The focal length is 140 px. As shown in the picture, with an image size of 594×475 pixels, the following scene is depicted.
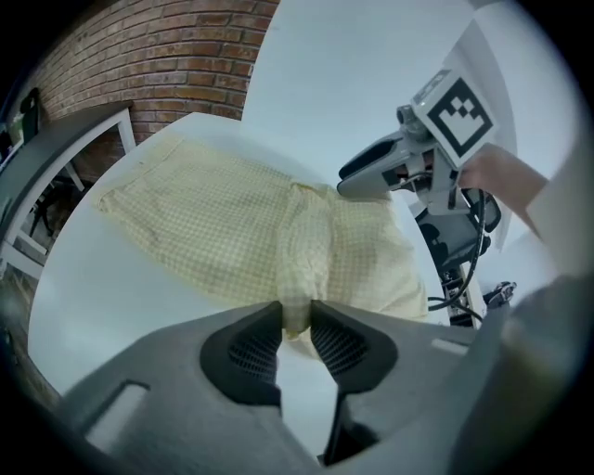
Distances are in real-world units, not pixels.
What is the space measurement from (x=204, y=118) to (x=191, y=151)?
0.195 metres

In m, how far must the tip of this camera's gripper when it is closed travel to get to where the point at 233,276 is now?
0.071

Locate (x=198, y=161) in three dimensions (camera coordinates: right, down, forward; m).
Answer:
(-0.157, -0.116, 0.182)

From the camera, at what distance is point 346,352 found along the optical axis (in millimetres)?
66

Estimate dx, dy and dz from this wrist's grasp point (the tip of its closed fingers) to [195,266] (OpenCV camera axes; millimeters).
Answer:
(-104, -22, 4)

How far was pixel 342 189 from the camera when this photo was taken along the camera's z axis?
17.9 centimetres

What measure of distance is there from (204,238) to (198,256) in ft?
0.066

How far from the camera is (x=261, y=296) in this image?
0.435 ft

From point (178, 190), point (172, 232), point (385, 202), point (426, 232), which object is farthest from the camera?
point (426, 232)

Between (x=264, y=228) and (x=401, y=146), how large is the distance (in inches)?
7.39

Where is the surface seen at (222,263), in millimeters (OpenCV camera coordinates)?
(-72, 29, 125)

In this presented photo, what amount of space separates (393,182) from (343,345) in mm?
168

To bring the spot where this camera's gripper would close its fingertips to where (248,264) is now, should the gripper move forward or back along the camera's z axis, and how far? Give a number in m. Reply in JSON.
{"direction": "forward", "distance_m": 0.024}

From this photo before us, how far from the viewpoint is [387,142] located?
0.153 m

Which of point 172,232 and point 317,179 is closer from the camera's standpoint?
point 172,232

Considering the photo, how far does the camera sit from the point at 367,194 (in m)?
0.171

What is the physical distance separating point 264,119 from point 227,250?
382 millimetres

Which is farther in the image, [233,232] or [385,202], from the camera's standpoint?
[385,202]

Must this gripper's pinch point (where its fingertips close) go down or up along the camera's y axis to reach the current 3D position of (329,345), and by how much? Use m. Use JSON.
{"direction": "down", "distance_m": 0.026}

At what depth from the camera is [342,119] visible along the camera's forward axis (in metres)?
0.309

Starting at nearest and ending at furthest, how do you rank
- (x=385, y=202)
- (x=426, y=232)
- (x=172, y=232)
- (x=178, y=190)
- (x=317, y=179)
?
(x=172, y=232)
(x=178, y=190)
(x=385, y=202)
(x=317, y=179)
(x=426, y=232)

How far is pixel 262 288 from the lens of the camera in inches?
5.37

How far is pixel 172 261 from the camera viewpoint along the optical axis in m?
0.107

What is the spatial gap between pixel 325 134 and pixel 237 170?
296 mm

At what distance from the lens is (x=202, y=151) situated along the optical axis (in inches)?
7.83

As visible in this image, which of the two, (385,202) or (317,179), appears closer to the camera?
(385,202)

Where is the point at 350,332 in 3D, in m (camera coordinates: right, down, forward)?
(0.029, 0.053, 0.064)
